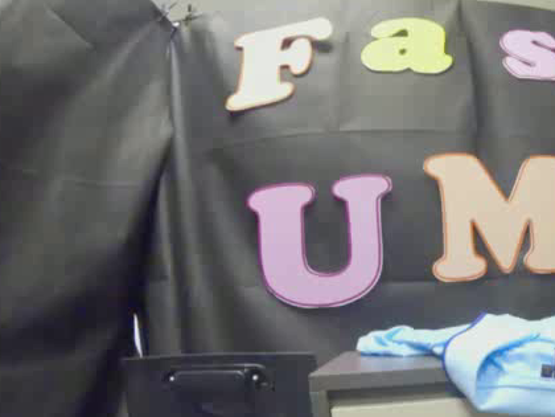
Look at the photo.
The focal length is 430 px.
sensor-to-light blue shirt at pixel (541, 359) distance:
267 millimetres.
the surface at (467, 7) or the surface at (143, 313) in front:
The surface at (143, 313).
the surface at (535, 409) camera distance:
248 millimetres.
